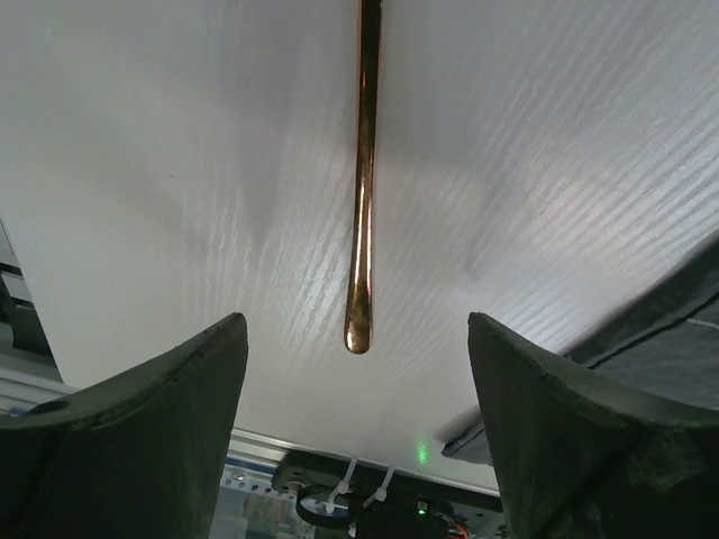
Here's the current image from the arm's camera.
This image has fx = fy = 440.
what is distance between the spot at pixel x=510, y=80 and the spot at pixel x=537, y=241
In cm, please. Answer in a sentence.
In the real scene, the spot at pixel x=510, y=80 and the spot at pixel x=537, y=241 are separated by 5.4cm, point to point.

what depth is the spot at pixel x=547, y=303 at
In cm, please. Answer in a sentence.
The spot at pixel x=547, y=303 is at a depth of 15.7cm.

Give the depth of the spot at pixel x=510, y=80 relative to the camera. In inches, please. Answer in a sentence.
In this image, the depth of the spot at pixel x=510, y=80 is roughly 4.0in.

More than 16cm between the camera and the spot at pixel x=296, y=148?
No.

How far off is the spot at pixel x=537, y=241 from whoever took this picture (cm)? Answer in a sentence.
The depth of the spot at pixel x=537, y=241 is 13.6cm.

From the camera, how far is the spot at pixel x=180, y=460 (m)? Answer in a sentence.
Seen from the camera, the spot at pixel x=180, y=460 lies at a depth of 0.094m.

